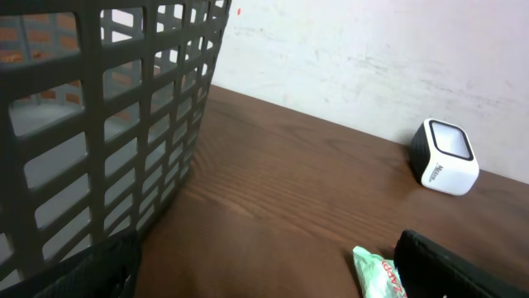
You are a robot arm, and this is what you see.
fingertips to the grey basket seen at <107, 61> (inches)	3.7
gap fingertips the teal packet seen at <378, 277> (inches)	8.7
